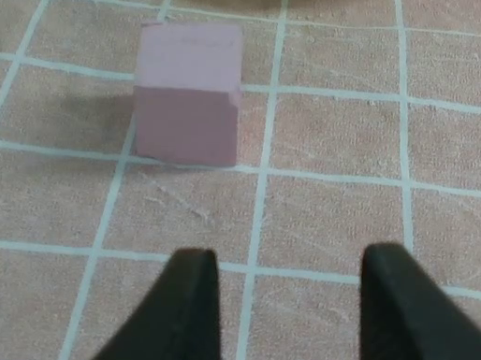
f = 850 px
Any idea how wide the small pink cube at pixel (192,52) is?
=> I'd put it at 1.3 in.
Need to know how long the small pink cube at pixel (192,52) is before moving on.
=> Roughly 1.8 in.
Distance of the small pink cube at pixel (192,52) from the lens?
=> Somewhere near 10.8 in.
